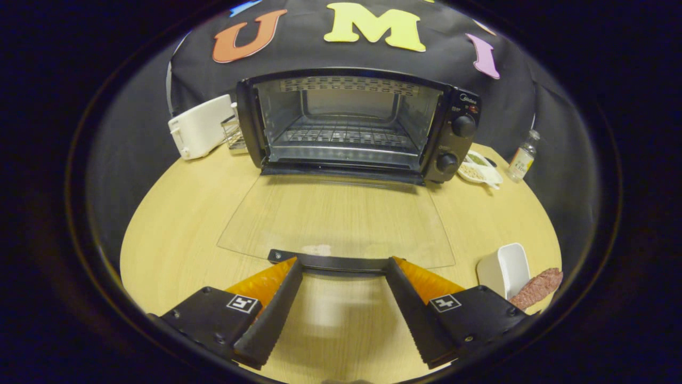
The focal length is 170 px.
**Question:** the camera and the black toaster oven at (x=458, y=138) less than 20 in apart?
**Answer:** yes

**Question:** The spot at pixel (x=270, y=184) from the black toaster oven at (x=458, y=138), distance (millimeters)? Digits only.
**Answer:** 313

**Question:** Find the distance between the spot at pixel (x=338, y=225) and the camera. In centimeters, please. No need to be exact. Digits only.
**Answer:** 22

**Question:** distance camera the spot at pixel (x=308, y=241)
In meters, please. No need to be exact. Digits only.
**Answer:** 0.19

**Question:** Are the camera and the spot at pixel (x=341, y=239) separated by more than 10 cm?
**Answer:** yes

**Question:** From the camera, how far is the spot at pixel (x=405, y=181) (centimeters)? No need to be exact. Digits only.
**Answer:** 26

